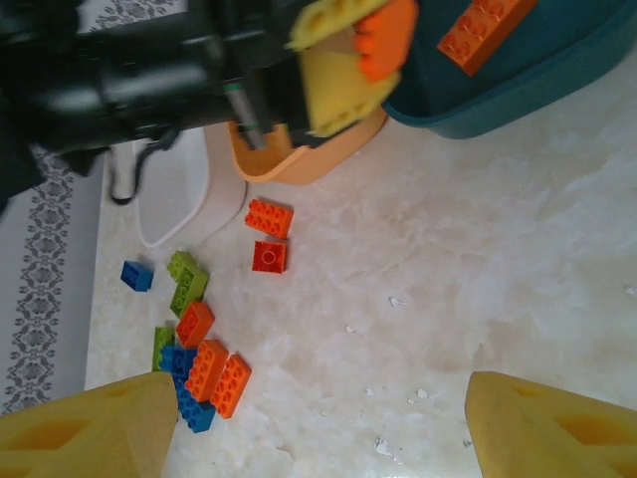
1. Taking x to grow rightward, would the offset dx = x_centre - x_object for the lime green lego @ (164, 334) be positive or negative?
[A] negative
[B] positive
B
2. After exchanging the two side halves of this picture, would the right half contain the lime green lego @ (164, 334)?
[A] yes
[B] no
A
